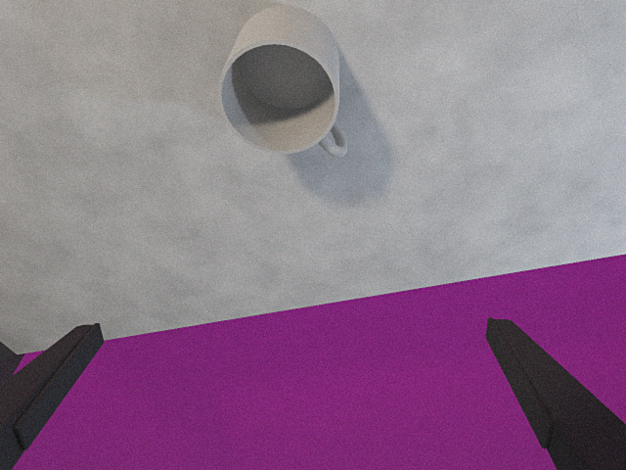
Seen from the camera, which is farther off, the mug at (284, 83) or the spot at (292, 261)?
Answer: the spot at (292, 261)
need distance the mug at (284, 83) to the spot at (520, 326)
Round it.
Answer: 155 centimeters
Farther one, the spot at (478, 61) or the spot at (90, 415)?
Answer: the spot at (90, 415)
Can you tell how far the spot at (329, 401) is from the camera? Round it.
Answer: 210 centimeters
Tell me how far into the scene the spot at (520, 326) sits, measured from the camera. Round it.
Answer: 168 centimeters
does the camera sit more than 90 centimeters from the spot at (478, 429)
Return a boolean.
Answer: true
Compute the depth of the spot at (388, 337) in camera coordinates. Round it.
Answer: 176 centimeters
